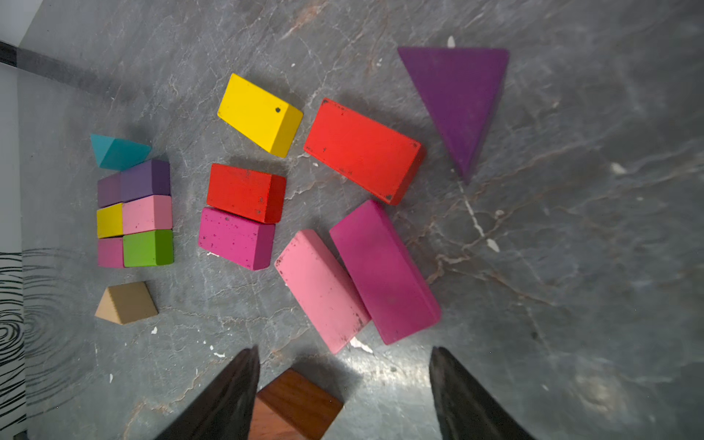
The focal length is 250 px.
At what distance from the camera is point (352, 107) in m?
0.142

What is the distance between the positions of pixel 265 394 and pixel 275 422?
14 mm

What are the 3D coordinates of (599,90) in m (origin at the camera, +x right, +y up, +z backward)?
(0.097, 0.046, -0.094)

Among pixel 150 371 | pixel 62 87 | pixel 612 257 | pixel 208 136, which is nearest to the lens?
pixel 612 257

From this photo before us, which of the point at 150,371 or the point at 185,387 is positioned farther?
the point at 150,371

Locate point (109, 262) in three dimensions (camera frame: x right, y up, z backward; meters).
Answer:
(-0.245, -0.042, -0.256)

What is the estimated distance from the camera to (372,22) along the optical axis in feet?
0.451

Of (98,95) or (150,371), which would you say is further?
(98,95)

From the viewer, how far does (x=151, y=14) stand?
252 millimetres

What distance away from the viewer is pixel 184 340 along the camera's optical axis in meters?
0.217

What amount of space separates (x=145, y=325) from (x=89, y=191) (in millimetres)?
201

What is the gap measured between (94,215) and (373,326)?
38.4 cm

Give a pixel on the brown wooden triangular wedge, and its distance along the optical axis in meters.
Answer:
[297,404], 0.137 meters

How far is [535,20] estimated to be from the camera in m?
0.103

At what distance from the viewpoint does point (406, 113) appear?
0.128 metres

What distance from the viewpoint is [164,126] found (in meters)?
0.238

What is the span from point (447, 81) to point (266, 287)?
0.154m

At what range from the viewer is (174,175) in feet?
0.747
